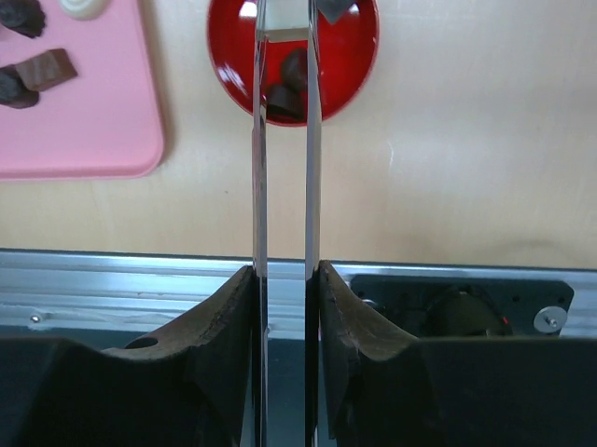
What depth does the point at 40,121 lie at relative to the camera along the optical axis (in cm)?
29.3

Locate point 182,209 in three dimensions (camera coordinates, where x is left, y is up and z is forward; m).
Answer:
(0.103, 0.014, 0.322)

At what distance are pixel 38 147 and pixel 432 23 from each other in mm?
321

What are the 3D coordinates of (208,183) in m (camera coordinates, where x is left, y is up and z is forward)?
(0.077, 0.036, 0.310)

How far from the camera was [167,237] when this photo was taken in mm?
334

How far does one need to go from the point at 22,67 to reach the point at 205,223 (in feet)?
0.57

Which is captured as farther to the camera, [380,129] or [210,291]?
[210,291]

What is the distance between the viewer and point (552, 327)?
0.34 meters

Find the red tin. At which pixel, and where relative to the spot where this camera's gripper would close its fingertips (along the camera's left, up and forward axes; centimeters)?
(231, 37), offset (4.1, 14.8, 10.0)

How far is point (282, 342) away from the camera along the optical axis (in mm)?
376

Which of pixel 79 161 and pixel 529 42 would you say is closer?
pixel 529 42

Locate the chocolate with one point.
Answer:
(287, 101)

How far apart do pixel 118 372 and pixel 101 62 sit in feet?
0.98

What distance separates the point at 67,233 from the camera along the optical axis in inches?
13.30

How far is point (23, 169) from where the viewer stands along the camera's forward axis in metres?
0.31

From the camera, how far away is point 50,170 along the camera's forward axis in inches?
12.19

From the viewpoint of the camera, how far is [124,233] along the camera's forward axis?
33.5 centimetres

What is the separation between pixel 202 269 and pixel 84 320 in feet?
0.49

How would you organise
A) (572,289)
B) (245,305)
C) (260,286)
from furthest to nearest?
(572,289) > (260,286) > (245,305)
